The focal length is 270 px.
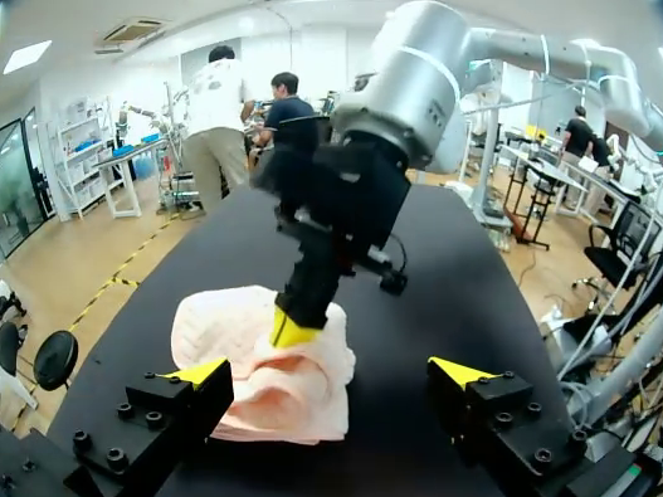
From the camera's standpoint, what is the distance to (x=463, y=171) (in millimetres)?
2684

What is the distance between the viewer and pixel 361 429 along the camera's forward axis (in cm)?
22.2

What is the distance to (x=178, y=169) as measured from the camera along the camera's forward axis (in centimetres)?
234.8

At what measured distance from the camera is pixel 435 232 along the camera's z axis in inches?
21.72

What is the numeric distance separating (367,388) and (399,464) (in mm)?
97

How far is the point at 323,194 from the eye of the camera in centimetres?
16.8

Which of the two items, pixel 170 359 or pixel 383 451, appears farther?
pixel 170 359

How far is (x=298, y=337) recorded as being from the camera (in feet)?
0.701

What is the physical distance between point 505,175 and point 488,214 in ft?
6.576

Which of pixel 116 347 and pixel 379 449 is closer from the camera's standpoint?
pixel 379 449

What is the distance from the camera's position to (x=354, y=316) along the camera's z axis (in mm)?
355

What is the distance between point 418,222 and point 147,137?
10.843ft

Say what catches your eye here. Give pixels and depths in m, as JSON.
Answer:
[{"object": "towel", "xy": [253, 384], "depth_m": 0.205}]

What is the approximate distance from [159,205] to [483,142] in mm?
3773

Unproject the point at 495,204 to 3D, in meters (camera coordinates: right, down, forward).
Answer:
(1.567, -0.440, 2.195)

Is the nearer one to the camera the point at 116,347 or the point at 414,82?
the point at 414,82

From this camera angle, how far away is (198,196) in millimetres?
2270

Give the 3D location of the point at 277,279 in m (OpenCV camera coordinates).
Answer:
(-0.086, 0.050, 0.416)
